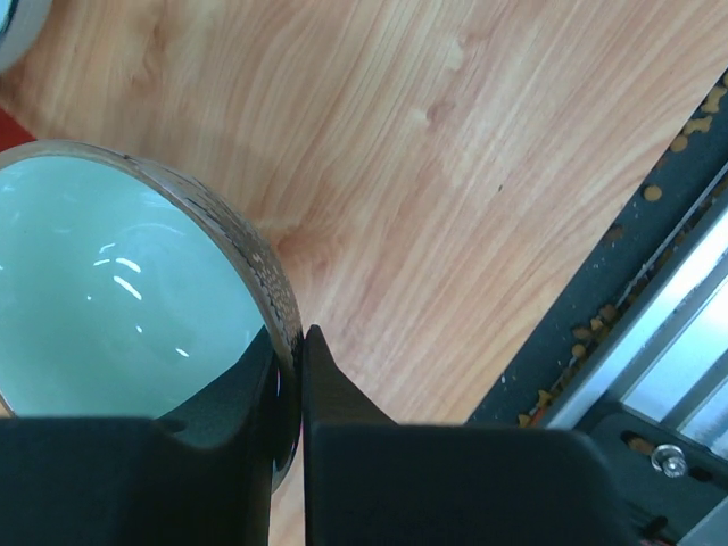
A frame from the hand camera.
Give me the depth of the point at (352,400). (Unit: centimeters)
8.7
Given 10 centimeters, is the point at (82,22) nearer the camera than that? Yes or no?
no
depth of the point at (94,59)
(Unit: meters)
0.197
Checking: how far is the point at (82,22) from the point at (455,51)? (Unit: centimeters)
15.4
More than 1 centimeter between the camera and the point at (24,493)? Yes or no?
yes
